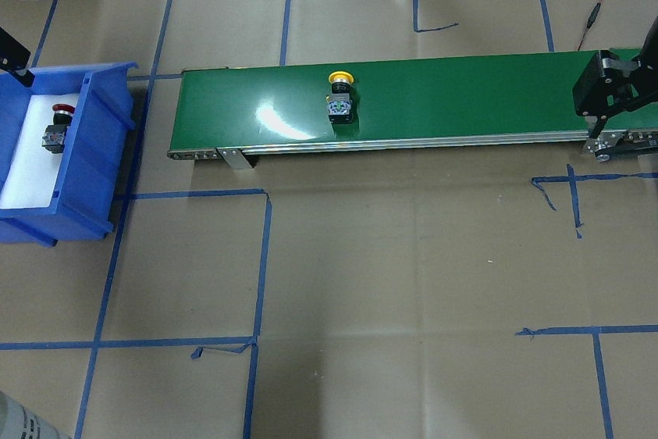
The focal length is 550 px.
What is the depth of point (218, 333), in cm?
80.2
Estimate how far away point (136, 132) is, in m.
0.95
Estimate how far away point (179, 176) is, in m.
0.91
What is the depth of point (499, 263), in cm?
82.7
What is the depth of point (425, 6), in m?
1.04
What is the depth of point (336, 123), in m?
0.86
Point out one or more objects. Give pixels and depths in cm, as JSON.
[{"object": "red black power wire", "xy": [593, 16], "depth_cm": 100.3}]
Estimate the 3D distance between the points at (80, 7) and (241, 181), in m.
0.55
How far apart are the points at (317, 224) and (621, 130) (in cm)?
49.5
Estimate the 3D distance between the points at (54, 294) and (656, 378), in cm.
89.6
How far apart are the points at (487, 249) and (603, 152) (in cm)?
24.3
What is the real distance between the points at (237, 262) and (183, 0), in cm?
57.6
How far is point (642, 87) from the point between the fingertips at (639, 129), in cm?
8.9
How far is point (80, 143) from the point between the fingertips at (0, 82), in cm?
13.5
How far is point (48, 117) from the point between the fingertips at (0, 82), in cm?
16.8
